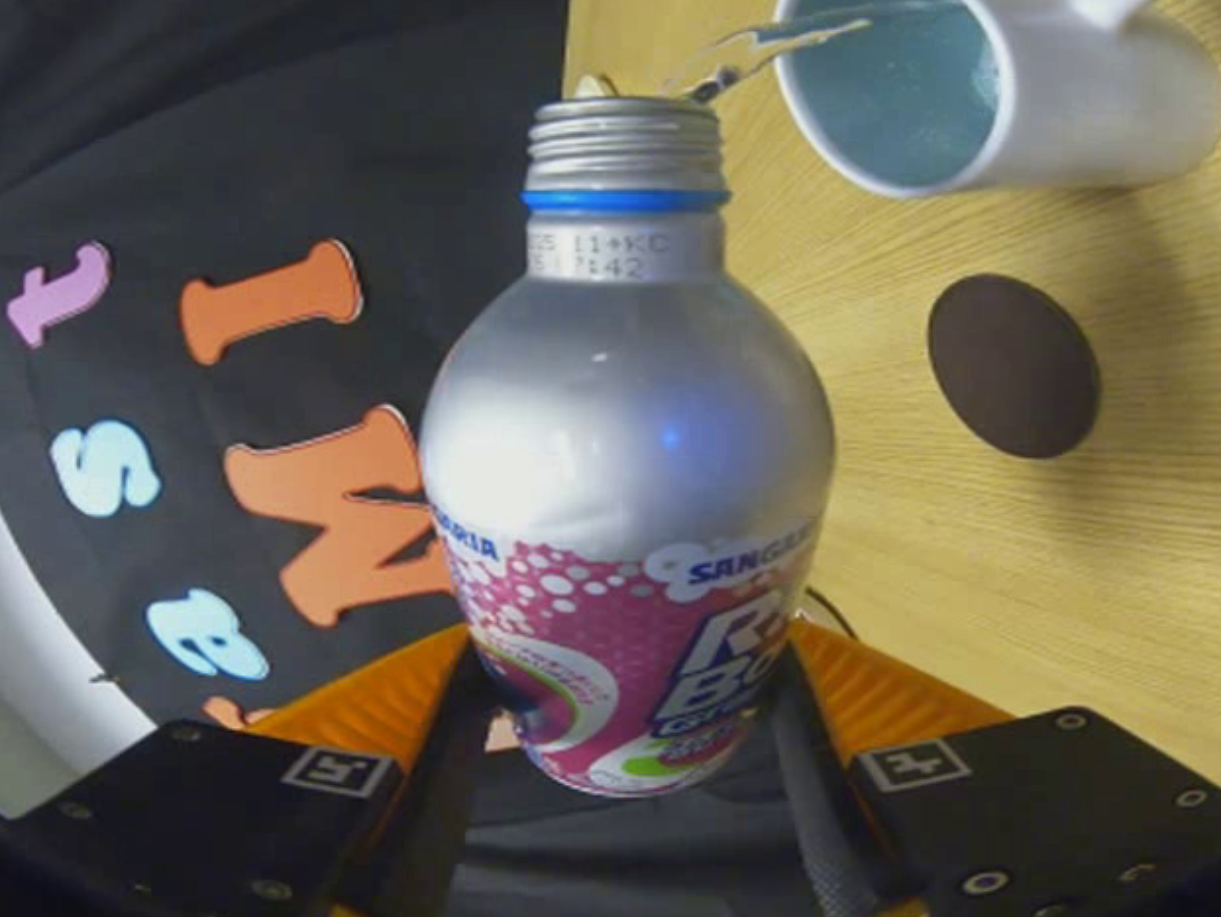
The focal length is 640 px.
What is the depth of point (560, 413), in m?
0.081
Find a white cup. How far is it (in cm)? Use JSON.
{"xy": [1023, 89], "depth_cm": 9.1}
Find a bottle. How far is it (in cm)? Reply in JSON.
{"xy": [631, 423], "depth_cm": 8.0}
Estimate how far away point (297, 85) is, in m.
0.718
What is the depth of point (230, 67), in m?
0.687
